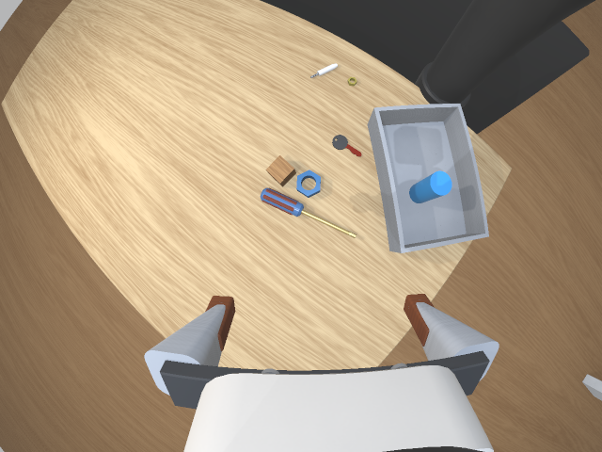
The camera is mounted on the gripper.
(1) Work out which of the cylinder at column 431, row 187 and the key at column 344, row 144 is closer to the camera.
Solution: cylinder
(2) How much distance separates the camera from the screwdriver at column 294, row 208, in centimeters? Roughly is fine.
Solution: 38
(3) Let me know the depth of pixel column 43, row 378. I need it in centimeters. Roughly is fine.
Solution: 114
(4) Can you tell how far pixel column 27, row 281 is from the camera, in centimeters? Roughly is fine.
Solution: 117
